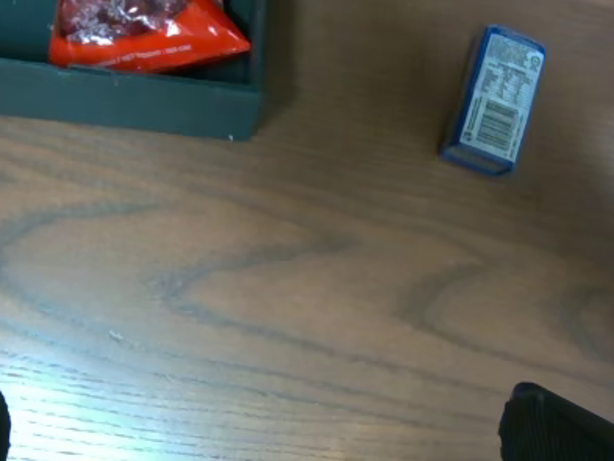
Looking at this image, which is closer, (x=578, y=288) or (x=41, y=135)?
(x=41, y=135)

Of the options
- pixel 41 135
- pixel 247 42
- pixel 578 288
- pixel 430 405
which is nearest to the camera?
pixel 247 42

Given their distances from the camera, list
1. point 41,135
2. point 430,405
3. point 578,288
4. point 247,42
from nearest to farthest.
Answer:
point 247,42 → point 41,135 → point 430,405 → point 578,288

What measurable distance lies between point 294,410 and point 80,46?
220mm

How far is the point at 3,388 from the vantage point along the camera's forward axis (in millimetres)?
246

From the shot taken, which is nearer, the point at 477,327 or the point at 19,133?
the point at 19,133

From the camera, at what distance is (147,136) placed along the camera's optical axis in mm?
276

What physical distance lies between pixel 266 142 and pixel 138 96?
8.9cm

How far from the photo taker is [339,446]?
28.1 centimetres

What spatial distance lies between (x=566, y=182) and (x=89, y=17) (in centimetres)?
28.8

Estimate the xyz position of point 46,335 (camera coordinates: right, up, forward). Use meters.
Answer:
(-0.138, -0.055, 0.254)

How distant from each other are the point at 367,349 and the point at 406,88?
0.156m

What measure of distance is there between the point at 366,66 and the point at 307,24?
0.043m

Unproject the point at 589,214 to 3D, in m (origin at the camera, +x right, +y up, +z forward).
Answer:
(0.172, 0.009, 0.329)

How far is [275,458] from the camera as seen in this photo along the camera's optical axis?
0.273 metres

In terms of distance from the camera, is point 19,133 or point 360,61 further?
point 360,61

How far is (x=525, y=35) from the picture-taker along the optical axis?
33.3 cm

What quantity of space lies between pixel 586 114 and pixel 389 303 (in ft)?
0.574

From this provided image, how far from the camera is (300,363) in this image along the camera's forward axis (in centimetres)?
28.1

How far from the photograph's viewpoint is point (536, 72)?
304 mm

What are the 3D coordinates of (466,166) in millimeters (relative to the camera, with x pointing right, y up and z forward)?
(93, 38, 312)

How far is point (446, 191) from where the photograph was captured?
31.0cm

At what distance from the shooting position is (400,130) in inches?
12.14
